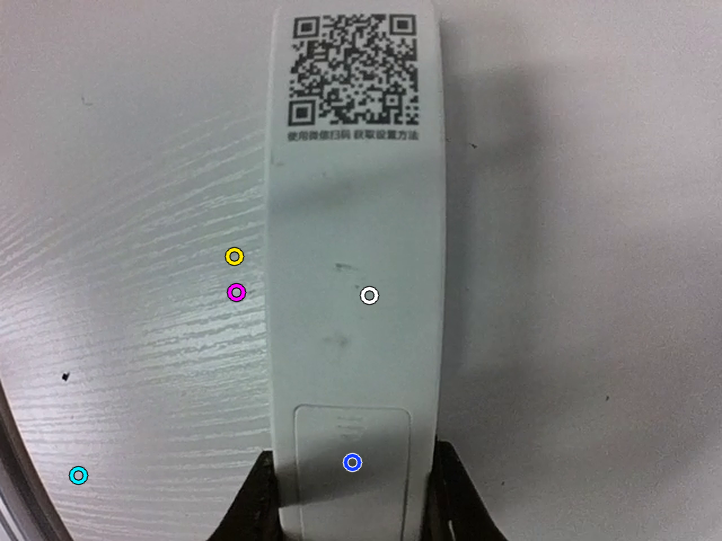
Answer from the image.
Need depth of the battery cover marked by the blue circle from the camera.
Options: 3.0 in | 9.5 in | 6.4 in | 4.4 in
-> 3.0 in
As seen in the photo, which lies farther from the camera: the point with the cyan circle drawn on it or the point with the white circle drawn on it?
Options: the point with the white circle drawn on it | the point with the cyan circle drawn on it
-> the point with the cyan circle drawn on it
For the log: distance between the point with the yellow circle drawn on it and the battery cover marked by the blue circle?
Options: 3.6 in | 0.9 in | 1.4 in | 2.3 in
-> 2.3 in
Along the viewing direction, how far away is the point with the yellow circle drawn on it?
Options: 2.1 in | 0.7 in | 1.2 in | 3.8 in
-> 3.8 in
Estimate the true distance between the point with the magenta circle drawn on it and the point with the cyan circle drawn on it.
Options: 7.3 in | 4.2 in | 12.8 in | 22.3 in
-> 4.2 in
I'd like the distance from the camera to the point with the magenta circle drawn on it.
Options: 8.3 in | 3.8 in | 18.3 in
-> 3.8 in
